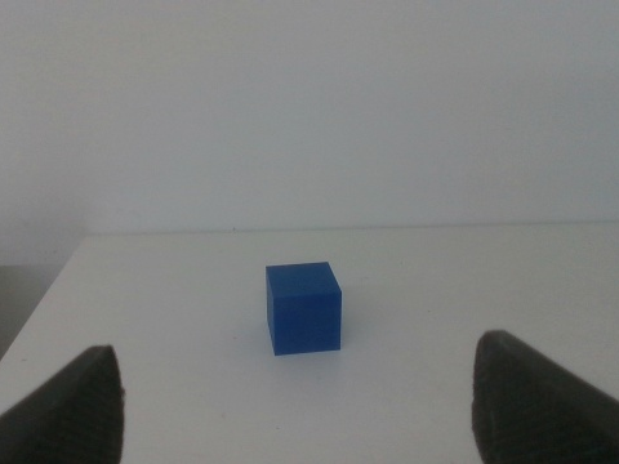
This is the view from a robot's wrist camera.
**Question:** Where along the depth axis is the spot at pixel (98, 88), counting from the camera? [millimeters] A rough figure will do.
**Answer:** 588 millimetres.

**Question:** What is the Euclidean distance between the spot at pixel (227, 154) and the spot at pixel (90, 281)? [millimeters] A rough figure will do.
**Answer:** 192 millimetres.

**Question:** Between the spot at pixel (605, 302) and the spot at pixel (329, 411), what's the distance? [millimeters] A rough figure will do.
**Answer:** 283 millimetres.

**Question:** Between the spot at pixel (605, 302) and the spot at pixel (227, 154), which is nearer the lens?
**Answer:** The spot at pixel (605, 302).

**Question:** What's the depth of the spot at pixel (90, 281) in this frame? [millimeters] A rough figure will do.
**Answer:** 565 millimetres.

